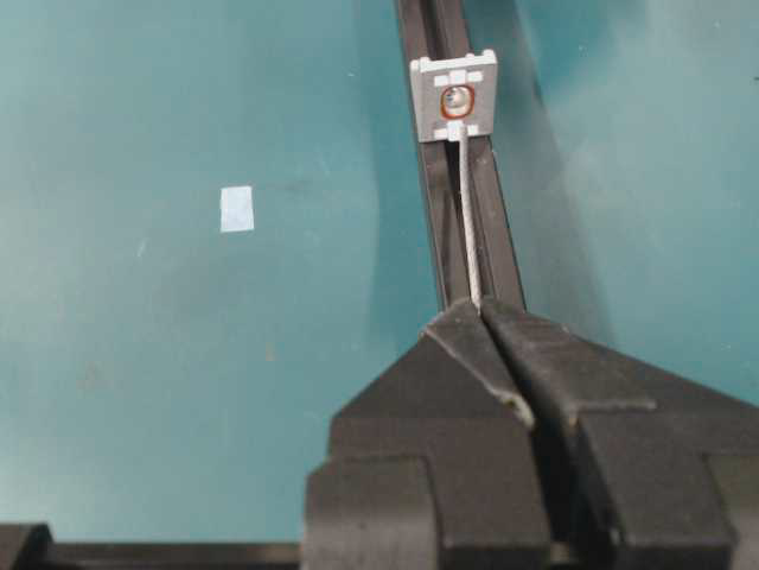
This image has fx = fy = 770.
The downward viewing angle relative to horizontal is 60°.
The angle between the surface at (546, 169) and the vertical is 90°.
